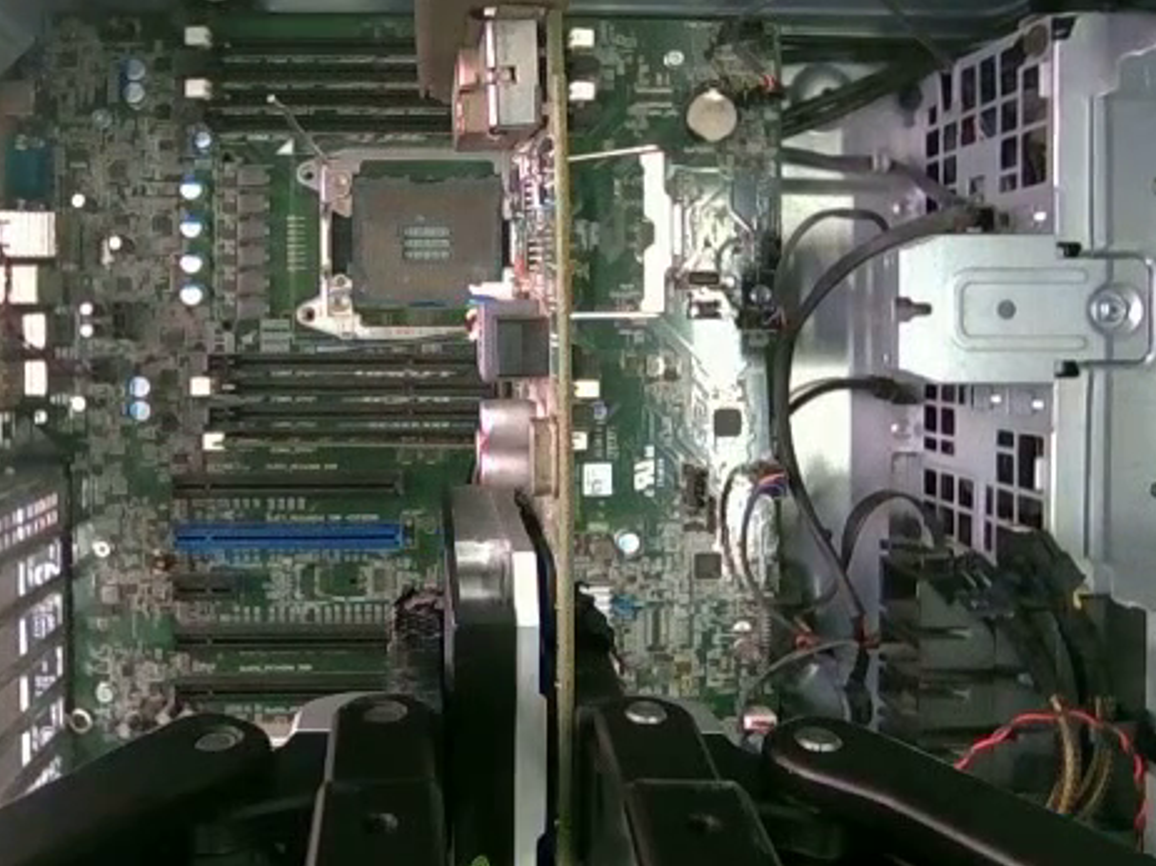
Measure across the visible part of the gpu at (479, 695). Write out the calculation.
Physical size ≈ 1.2 cm
Edges: (445, 695), (543, 695)
Size in pixels = 543 − 445 = 98 px
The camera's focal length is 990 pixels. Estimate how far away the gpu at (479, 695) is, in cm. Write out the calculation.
Distance = focal length × physical size / size in pixels = 990 × 1.2 / 98 = 12.1 cm
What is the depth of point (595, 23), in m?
0.388
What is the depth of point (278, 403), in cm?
38.8
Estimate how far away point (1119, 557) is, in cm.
32.0
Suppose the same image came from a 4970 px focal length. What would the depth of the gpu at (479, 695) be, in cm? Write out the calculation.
Distance = focal length × physical size / size in pixels = 4970 × 1.2 / 98 = 60.9 cm
